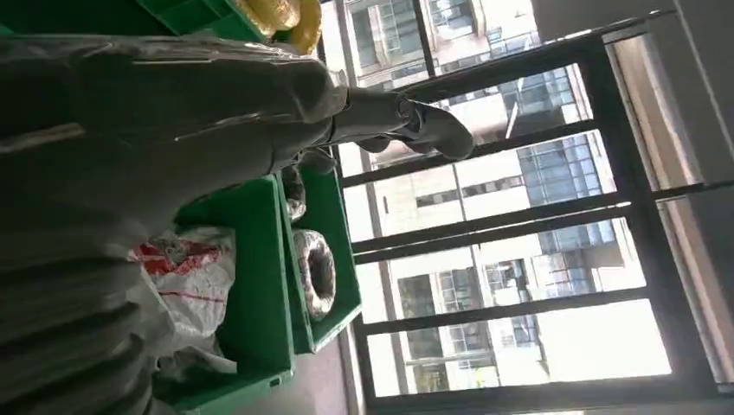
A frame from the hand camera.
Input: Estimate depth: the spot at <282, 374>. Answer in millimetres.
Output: 492 millimetres
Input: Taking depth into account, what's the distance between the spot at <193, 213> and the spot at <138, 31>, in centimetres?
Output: 28.2 centimetres
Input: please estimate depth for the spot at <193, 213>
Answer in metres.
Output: 0.565 metres
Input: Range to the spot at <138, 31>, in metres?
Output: 0.554 metres
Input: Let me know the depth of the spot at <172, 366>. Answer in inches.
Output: 16.3 inches
